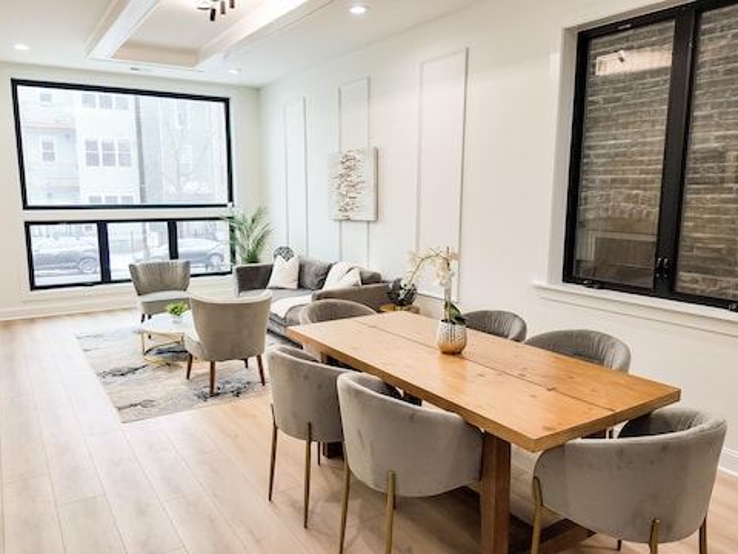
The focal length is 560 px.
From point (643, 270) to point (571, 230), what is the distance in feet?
1.84

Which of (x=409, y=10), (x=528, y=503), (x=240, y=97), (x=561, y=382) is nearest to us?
(x=561, y=382)

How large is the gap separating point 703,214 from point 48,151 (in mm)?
6952

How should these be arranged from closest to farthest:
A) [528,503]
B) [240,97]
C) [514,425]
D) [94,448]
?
1. [514,425]
2. [528,503]
3. [94,448]
4. [240,97]

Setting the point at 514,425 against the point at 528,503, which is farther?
the point at 528,503

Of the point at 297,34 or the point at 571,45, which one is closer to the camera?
the point at 571,45

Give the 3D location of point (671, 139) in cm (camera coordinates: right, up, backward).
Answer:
(178, 81, -336)

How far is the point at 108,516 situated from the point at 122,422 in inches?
45.0

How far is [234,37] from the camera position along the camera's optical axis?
5373 mm

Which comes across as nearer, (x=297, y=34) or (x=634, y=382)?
(x=634, y=382)

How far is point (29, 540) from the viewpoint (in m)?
2.45

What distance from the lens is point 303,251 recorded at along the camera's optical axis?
7095mm

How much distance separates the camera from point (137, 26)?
480 centimetres

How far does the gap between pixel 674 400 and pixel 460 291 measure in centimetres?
253

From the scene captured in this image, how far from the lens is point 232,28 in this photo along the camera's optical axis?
5.35m

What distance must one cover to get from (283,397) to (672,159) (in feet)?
8.65

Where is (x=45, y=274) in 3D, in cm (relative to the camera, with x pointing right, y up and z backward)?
(-408, 3, -694)

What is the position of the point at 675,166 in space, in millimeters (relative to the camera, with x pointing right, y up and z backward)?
(1797, 645, -3348)

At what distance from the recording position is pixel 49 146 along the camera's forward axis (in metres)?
6.80

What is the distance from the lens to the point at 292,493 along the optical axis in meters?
2.87

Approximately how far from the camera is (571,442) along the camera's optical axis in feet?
6.11

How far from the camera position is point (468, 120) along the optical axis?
4.45 m

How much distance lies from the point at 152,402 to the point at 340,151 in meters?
3.30
